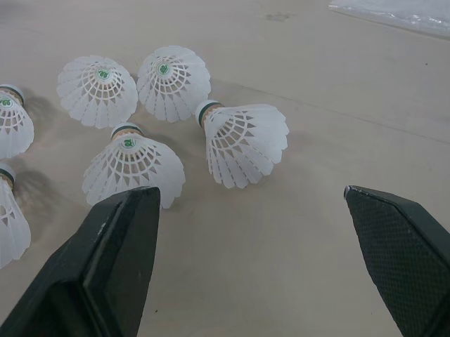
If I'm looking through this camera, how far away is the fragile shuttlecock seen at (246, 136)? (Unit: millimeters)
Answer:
Its depth is about 196 mm.
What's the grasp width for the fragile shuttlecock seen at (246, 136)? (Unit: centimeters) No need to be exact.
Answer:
6 cm
